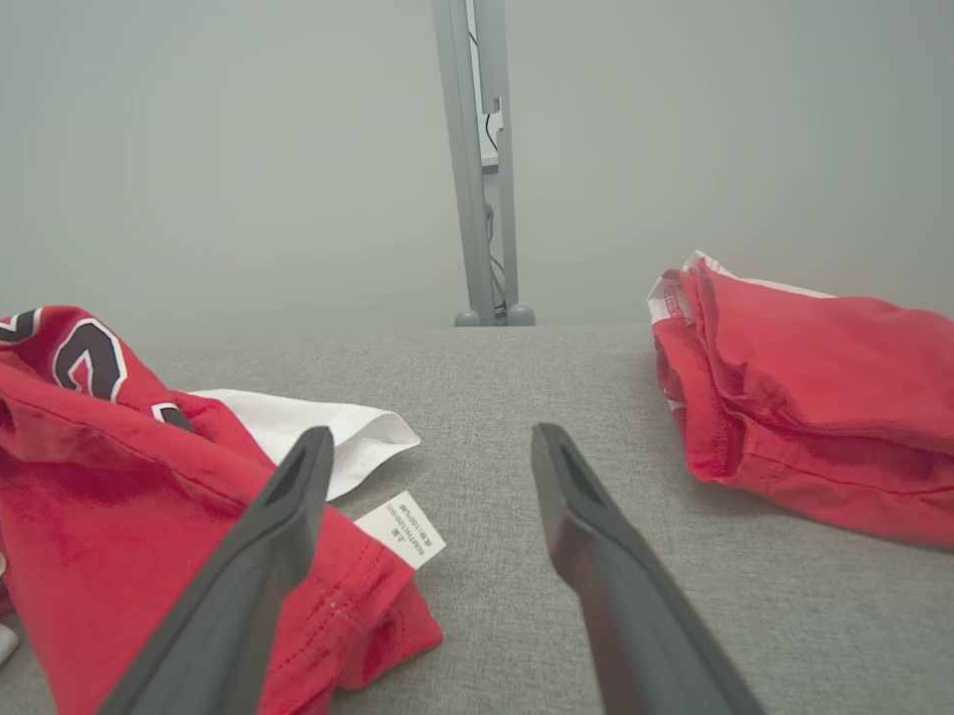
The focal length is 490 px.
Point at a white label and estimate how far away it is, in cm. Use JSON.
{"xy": [397, 524], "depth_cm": 17.4}
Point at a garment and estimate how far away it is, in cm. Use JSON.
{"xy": [856, 413], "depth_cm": 17.7}
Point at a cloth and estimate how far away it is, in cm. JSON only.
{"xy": [21, 445], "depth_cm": 17.4}
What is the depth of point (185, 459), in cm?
15.1
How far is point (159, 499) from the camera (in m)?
0.165
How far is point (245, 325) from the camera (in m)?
0.817
